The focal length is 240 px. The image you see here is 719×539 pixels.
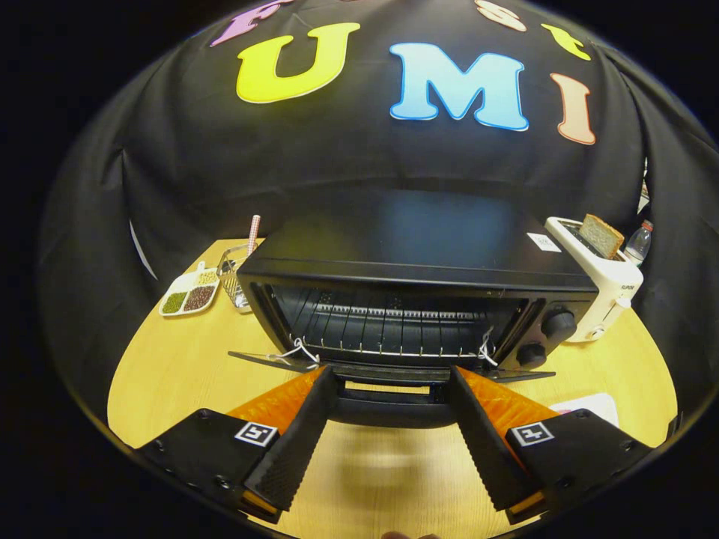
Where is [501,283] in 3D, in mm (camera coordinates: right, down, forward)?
(104, 12, 156)

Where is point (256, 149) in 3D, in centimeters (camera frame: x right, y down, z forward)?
(-28.4, -35.4, 51.2)

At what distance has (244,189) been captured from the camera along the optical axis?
1.923ft

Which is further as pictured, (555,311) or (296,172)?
(296,172)

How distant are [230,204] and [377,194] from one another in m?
0.501

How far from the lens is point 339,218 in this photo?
0.891 ft

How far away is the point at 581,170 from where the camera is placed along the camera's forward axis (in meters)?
0.419

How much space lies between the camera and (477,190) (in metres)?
0.533

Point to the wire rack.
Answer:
(391, 337)

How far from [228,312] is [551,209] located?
882mm

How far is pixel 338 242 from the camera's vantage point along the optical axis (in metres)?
0.222

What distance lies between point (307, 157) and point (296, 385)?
57.2 cm

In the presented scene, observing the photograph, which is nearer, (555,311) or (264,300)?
(555,311)

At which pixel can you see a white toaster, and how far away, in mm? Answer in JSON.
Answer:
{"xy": [604, 289], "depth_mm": 198}

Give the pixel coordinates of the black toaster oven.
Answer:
(398, 299)

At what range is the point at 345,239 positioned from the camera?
0.227 m

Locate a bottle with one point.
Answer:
[638,244]

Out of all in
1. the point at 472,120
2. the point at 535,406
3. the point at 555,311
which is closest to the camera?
the point at 535,406

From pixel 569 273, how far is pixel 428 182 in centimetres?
45.7

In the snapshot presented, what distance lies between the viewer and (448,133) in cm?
45.4

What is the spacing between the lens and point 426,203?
0.301 metres

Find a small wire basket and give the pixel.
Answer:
(233, 276)
